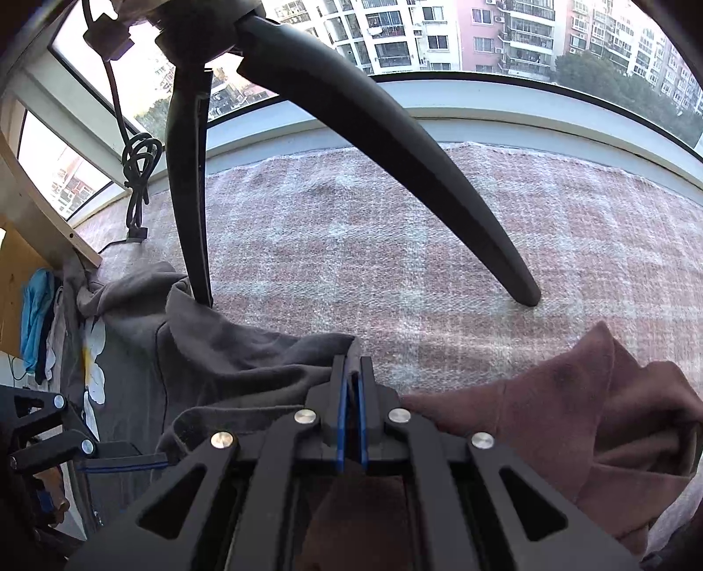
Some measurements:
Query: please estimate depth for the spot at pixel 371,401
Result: 8.0 cm
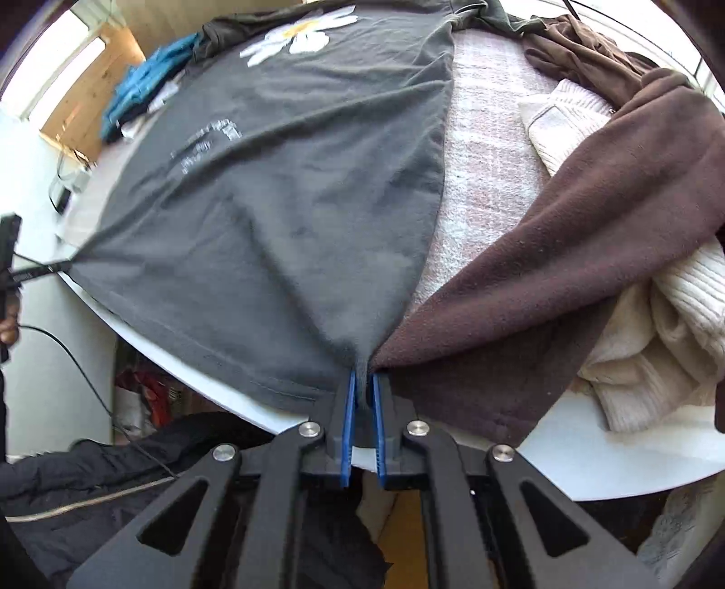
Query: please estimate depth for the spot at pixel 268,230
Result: 16.4 cm
